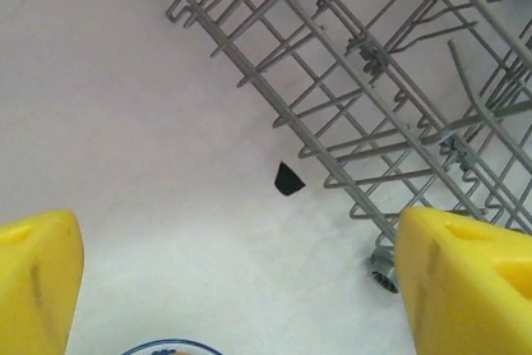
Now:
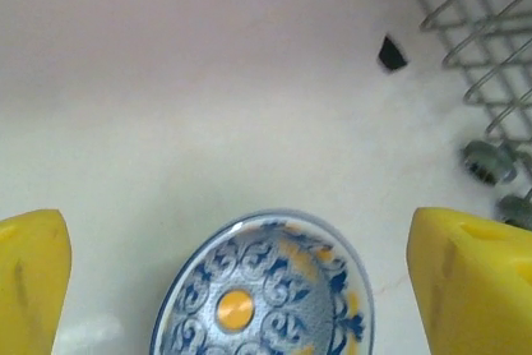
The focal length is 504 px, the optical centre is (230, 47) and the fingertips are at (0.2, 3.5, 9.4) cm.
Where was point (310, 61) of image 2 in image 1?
[211, 194]
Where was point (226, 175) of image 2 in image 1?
[134, 309]
